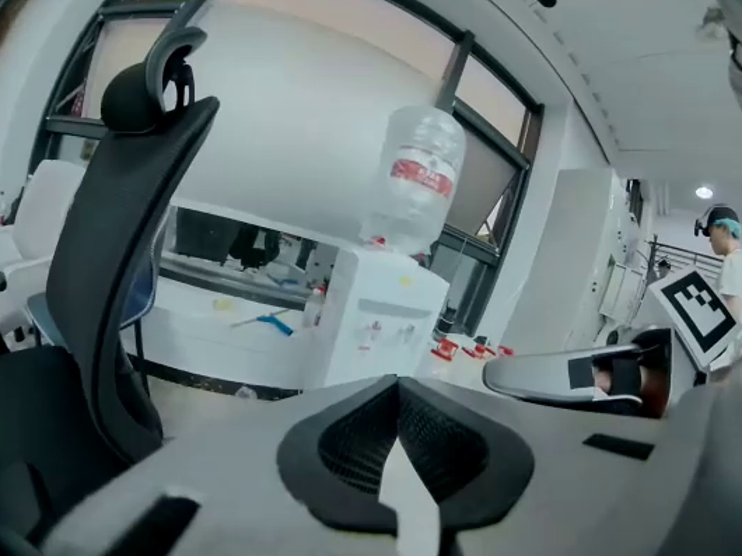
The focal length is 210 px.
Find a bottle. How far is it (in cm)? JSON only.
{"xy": [413, 189], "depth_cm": 55.9}
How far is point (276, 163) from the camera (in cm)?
94.0
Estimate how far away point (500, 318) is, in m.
1.489
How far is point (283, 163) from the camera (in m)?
0.953
